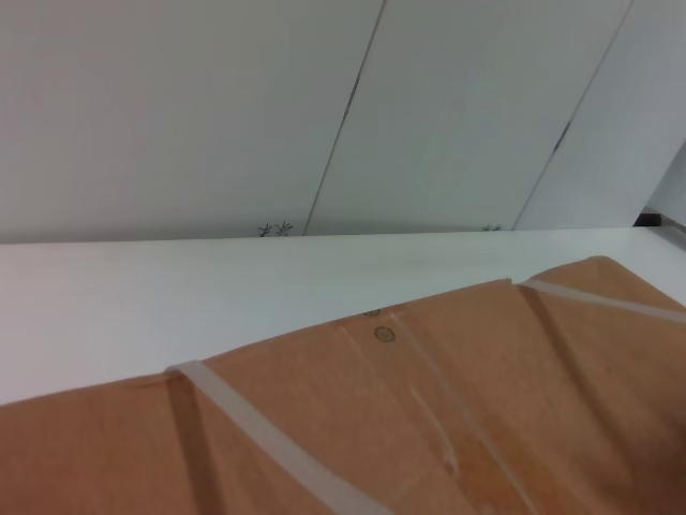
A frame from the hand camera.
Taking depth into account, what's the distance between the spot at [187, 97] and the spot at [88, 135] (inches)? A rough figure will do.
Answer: Close to 3 inches.
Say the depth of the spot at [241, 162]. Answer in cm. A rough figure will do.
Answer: 53 centimeters from the camera.
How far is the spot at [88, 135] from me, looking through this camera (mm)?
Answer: Estimated at 457 millimeters.
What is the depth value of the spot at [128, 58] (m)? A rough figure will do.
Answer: 0.44 meters from the camera.
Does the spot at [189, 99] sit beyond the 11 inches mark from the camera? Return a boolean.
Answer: true
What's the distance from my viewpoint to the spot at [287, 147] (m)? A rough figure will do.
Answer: The camera is 0.55 meters from the spot at [287, 147].
